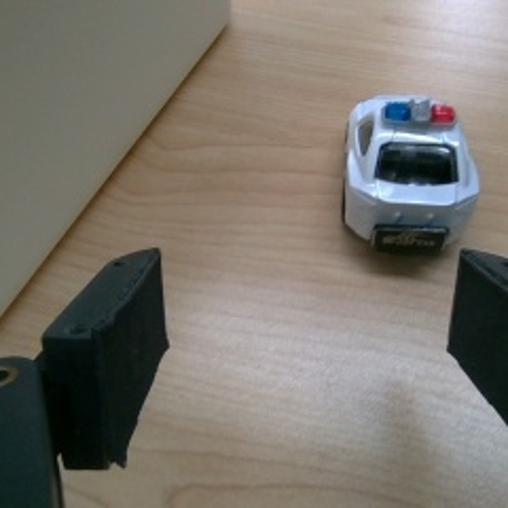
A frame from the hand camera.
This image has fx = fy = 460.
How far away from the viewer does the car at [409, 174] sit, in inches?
about 5.4 in
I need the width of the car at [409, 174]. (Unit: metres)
about 0.039 m
